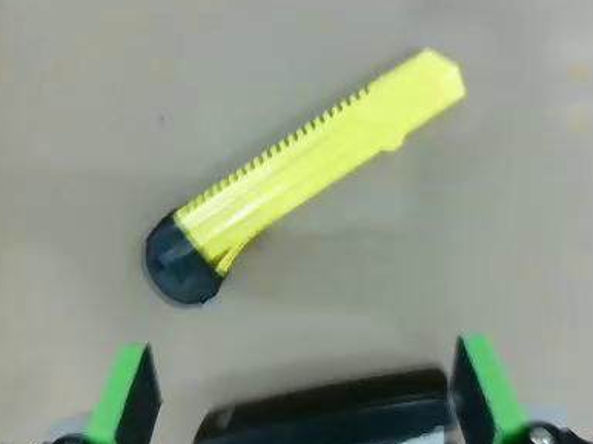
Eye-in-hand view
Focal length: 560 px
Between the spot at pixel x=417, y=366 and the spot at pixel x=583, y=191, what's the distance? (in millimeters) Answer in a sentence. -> They're about 102 millimetres apart.
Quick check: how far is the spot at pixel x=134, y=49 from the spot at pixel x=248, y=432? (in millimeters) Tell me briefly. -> Close to 164 millimetres.
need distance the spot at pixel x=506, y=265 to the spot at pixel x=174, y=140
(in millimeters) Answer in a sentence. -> That's roughly 144 millimetres.
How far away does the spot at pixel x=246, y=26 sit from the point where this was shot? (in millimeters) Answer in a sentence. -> Its depth is about 205 millimetres.
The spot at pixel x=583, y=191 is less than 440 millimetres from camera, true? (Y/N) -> Y
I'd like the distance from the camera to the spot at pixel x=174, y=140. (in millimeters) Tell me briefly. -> About 220 millimetres from the camera.
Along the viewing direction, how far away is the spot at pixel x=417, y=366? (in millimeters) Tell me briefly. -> Roughly 233 millimetres.
